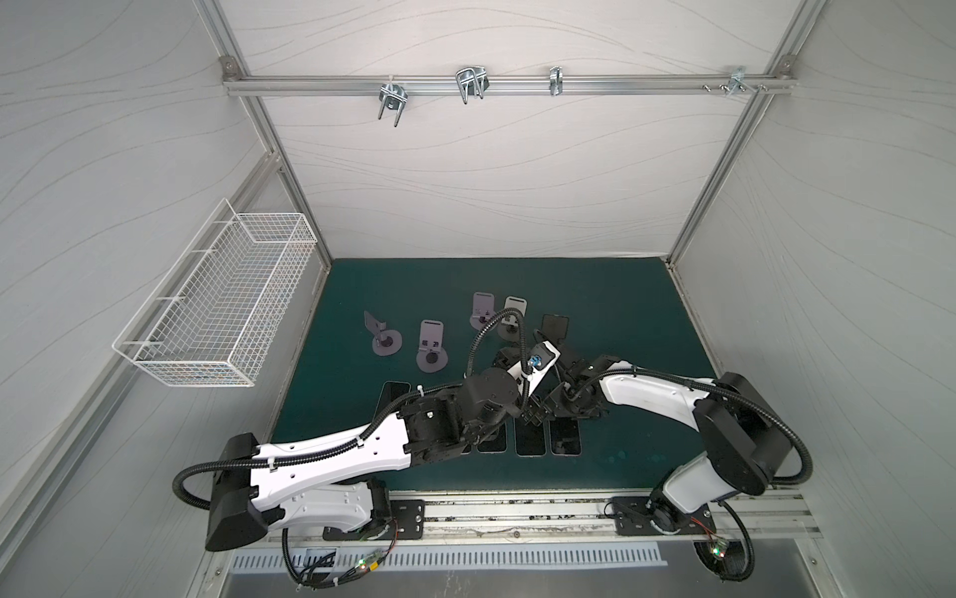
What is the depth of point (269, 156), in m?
0.933
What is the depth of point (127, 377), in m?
0.537
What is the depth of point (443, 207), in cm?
110.6
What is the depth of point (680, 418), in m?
0.521
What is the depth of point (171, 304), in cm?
61.2
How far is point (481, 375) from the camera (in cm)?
48.9
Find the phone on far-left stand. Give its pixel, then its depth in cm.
(498, 444), 84.2 cm
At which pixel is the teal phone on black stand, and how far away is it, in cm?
(529, 444), 85.0 cm
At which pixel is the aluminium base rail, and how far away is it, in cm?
(780, 519), 75.6 cm
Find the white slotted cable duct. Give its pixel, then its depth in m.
(377, 559), 0.697 m
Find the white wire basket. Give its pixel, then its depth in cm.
(220, 316), 69.8 cm
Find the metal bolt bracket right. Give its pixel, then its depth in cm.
(738, 78), 78.2 cm
